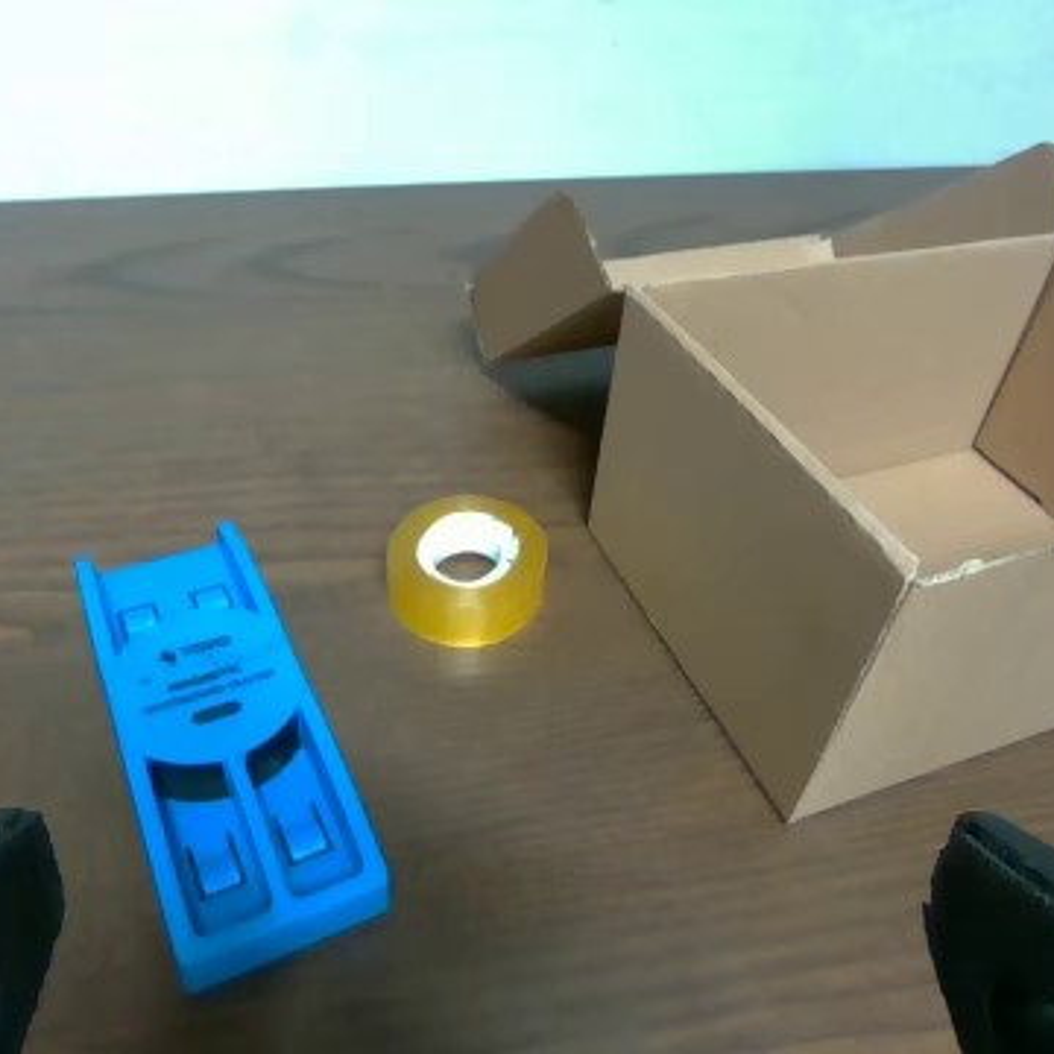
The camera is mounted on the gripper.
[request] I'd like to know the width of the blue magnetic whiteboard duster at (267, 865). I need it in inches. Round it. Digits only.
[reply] 2
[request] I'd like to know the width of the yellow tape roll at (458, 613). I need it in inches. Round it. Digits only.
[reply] 2
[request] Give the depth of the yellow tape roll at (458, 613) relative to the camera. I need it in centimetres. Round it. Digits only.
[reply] 31
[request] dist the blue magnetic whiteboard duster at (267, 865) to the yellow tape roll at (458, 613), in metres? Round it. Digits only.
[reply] 0.10
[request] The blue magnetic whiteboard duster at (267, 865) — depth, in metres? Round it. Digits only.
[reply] 0.23
